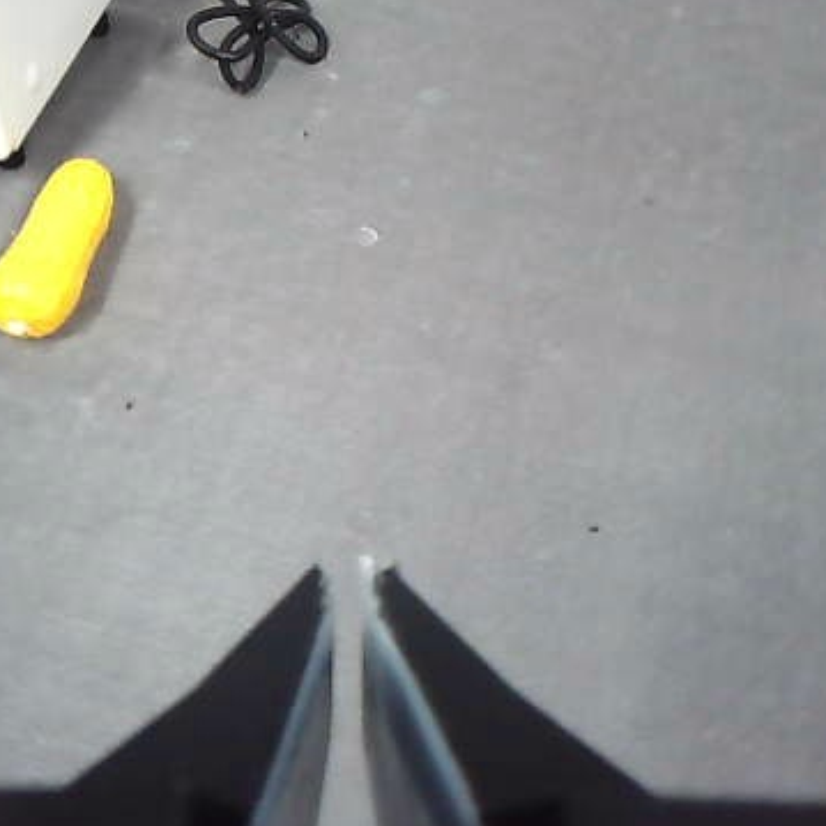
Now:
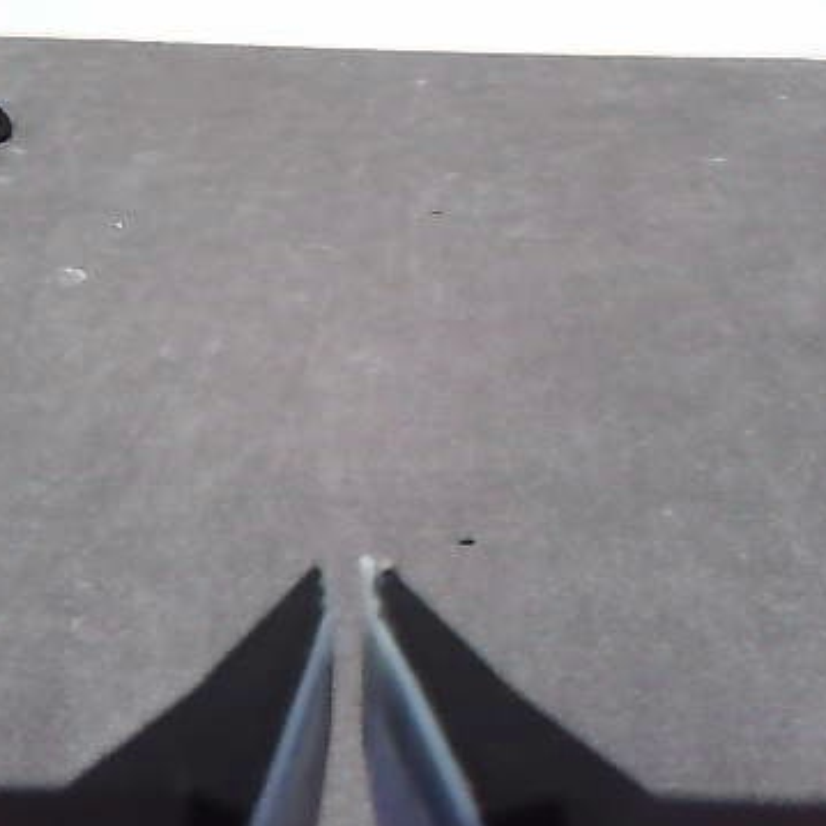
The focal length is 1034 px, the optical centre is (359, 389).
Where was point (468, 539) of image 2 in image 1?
[595, 527]
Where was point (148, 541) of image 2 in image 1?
[405, 488]
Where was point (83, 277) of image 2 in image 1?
[376, 238]
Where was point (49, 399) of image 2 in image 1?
[351, 358]
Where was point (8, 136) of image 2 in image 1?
[324, 54]
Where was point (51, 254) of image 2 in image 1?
[355, 208]
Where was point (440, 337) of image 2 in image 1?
[619, 345]
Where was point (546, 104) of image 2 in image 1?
[782, 62]
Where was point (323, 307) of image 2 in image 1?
[541, 299]
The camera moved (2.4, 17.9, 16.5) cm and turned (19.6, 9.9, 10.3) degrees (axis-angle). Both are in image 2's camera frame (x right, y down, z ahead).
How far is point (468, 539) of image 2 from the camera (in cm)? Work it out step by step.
Match in image 1: (595, 527)
Lens distortion: small
Without the rotation = (595, 527) rotated by (-19.6, -9.9, -10.3) degrees = (482, 875)
Shift in y = 875 − 539 = 336 px
Pixels from centre = 875 − 389 = 486 px
Depth = (focal length × move down − pixels from centre × move ahead) ÷ shift = (1034 × 17.9 − 486 × 16.5) ÷ 336 = (18508.6 − 8019) ÷ 336 = 10489.6 ÷ 336 = 31.2 cm
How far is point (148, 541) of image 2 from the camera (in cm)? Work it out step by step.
Match in image 1: (405, 488)
Lens distortion: small
Without the rotation = (405, 488) rotated by (-19.6, -9.9, -10.3) degrees = (274, 879)
Shift in y = 879 − 541 = 338 px
Pixels from centre = 879 − 389 = 490 px
Depth = (focal length × move down − pixels from centre × move ahead) ÷ shift = (1034 × 17.9 − 490 × 16.5) ÷ 338 = (18508.6 − 8085) ÷ 338 = 10423.6 ÷ 338 = 30.8 cm
